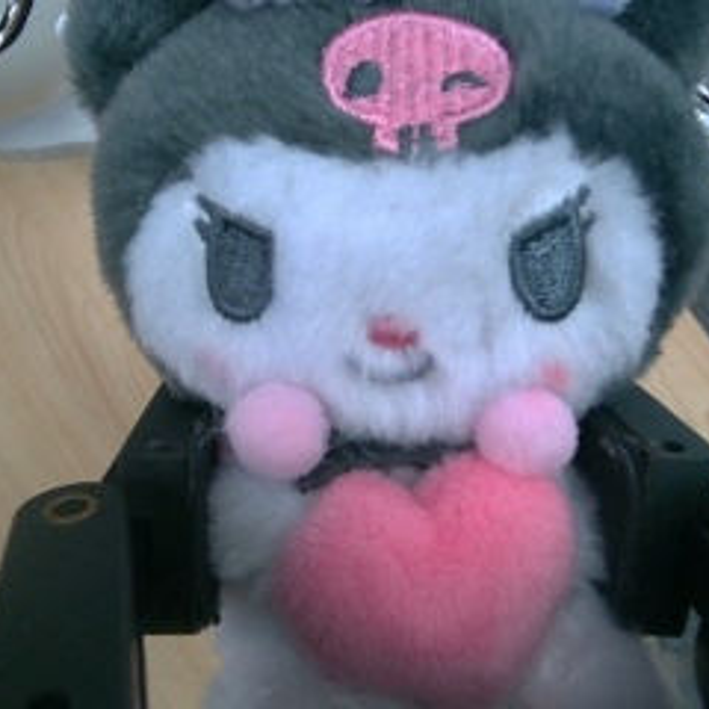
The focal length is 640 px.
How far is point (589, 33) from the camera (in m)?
0.068
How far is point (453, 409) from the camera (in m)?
0.075
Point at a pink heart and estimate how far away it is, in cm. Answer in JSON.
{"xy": [423, 577], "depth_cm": 6.8}
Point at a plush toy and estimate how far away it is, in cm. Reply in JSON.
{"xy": [403, 184], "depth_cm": 6.9}
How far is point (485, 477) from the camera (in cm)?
7.4
